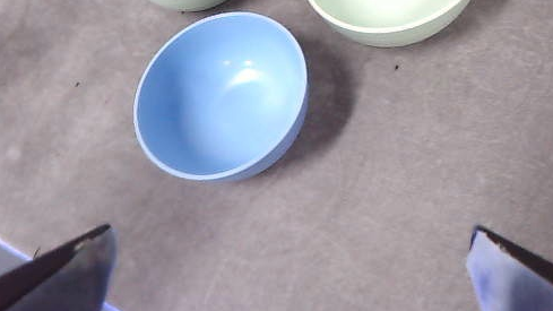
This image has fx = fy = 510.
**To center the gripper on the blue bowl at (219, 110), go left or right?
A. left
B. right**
A.

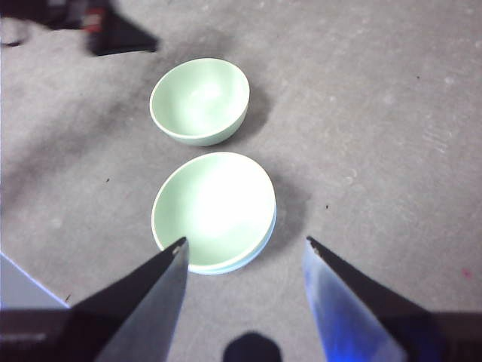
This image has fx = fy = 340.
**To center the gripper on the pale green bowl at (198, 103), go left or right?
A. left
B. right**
A.

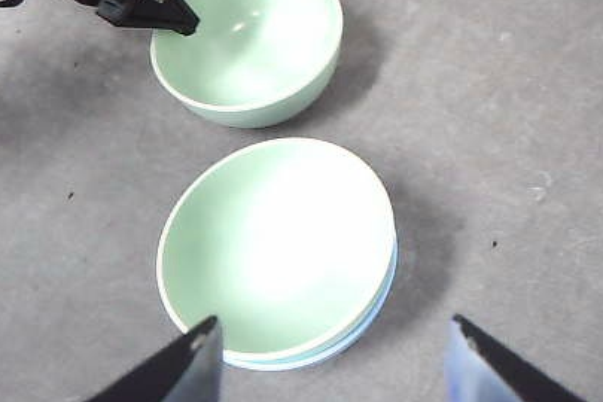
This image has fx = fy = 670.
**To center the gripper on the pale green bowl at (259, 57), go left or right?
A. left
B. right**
A.

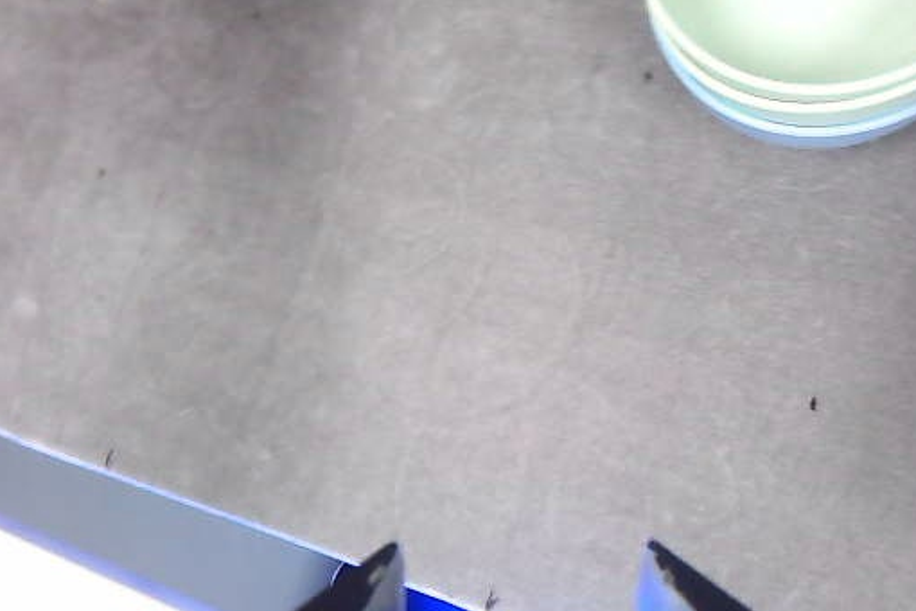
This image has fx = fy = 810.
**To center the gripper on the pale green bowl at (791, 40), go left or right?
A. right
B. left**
A.

